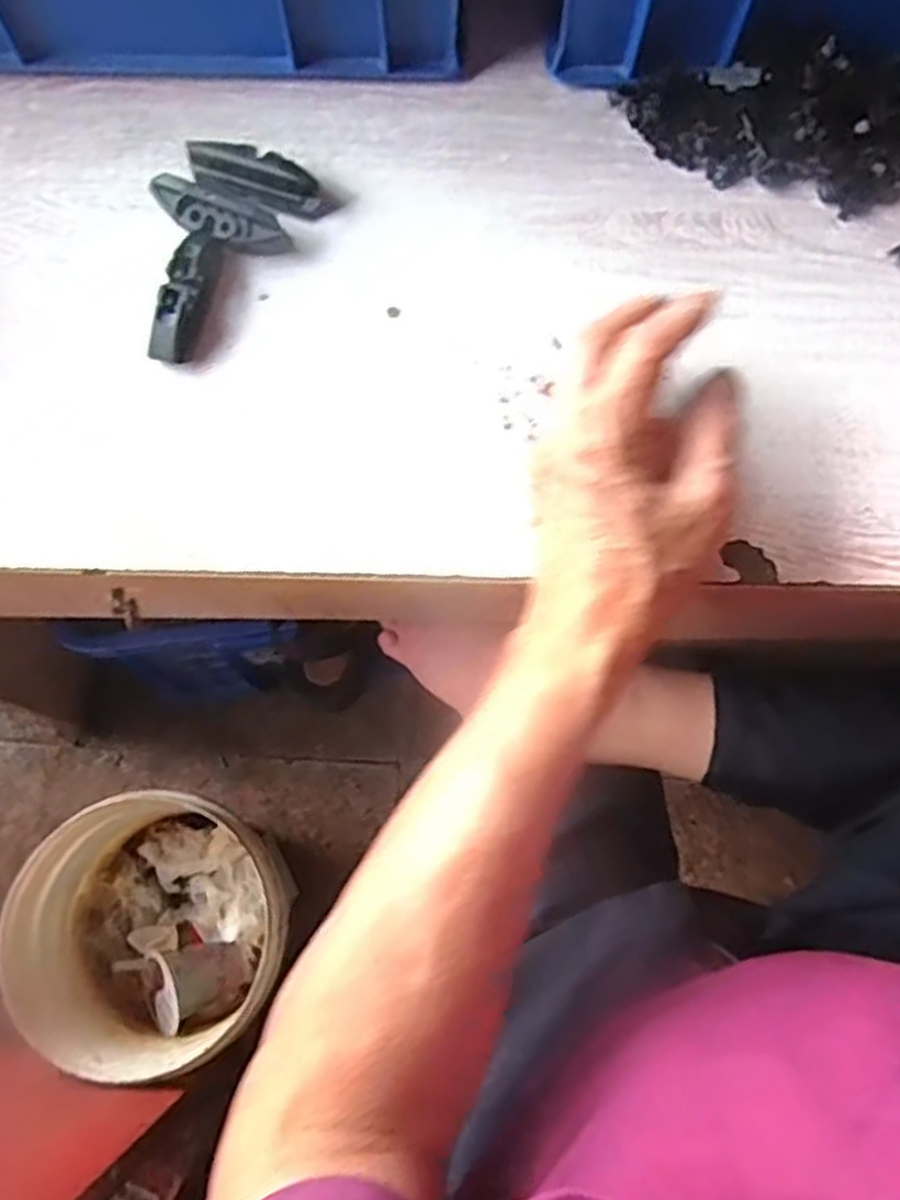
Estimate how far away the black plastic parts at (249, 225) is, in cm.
41.6
